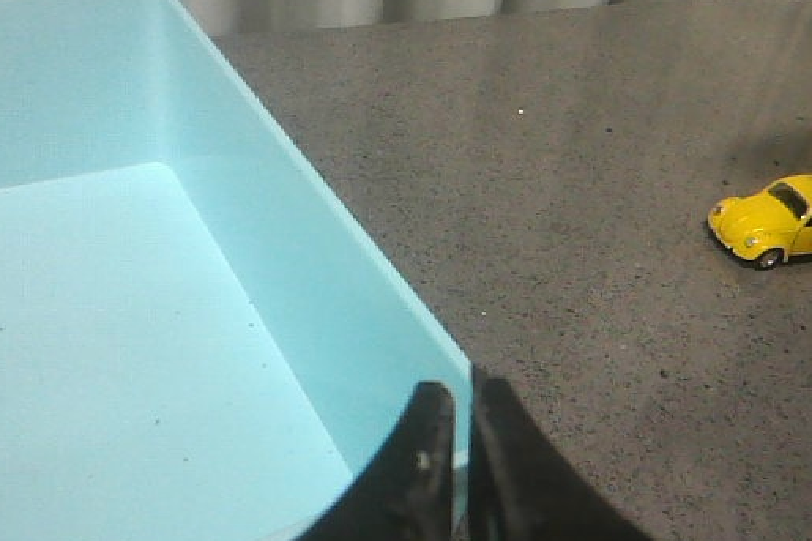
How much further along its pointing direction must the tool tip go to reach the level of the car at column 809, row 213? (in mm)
335 mm

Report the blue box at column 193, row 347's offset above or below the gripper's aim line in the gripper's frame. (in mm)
down by 83 mm

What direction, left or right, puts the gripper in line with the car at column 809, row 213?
right

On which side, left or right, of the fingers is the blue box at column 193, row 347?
left

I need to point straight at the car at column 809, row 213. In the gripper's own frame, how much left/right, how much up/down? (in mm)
right by 208 mm and down by 67 mm

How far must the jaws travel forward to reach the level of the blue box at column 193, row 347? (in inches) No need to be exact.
8 in

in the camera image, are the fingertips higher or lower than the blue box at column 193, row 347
lower

